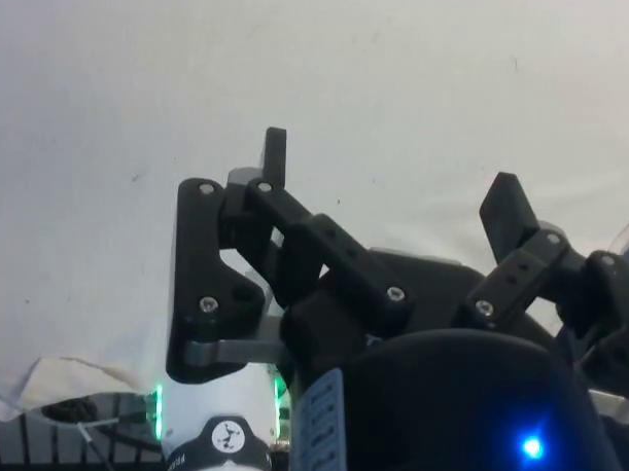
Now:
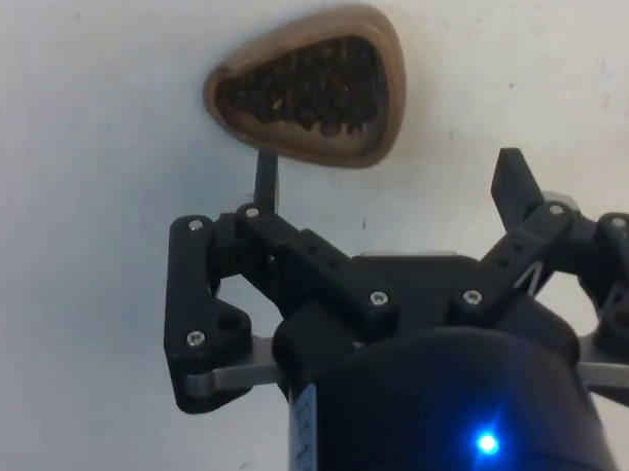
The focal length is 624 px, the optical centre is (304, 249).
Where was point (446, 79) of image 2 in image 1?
out of view
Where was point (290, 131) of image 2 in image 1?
out of view
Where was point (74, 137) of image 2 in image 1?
out of view
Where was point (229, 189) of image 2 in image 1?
out of view
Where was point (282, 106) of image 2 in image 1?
out of view
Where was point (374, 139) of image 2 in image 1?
out of view
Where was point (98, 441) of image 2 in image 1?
[2, 157]
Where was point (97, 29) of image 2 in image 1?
out of view
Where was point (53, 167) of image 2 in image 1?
out of view
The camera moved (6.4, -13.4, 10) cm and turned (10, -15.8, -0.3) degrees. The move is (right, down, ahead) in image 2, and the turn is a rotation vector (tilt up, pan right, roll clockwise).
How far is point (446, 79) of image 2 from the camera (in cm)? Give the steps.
In image 1: out of view, so can't triangulate
Estimated depth ≈ 30.4 cm
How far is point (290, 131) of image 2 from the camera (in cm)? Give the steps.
In image 1: out of view, so can't triangulate
Estimated depth ≈ 32.2 cm
